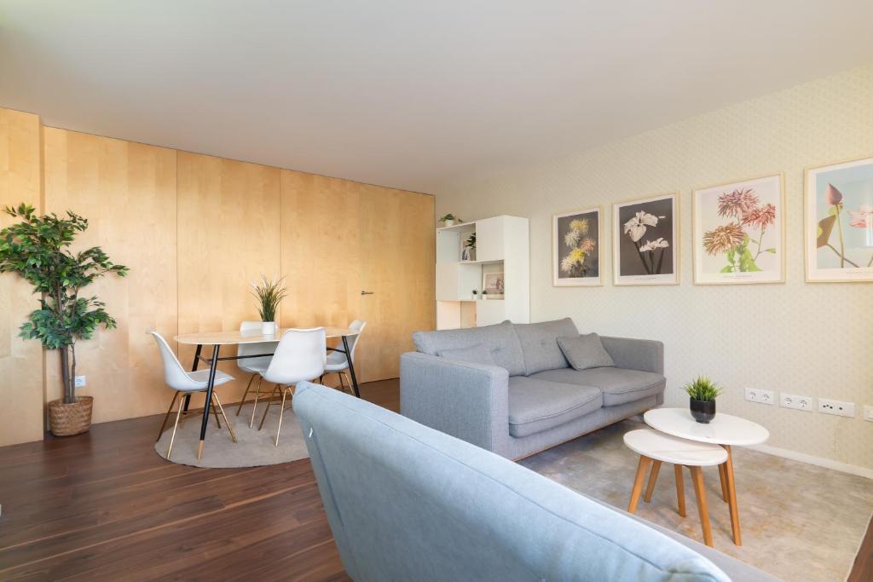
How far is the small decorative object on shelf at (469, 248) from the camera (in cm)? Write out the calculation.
Edges: (472, 232), (472, 260)
True size ≈ 34.1 cm
Apparent size = 260 - 232 = 28 px
Focal length ≈ 420 px
Distance = focal length · true size / apparent size = 420 · 34.1 / 28 = 511.5 cm
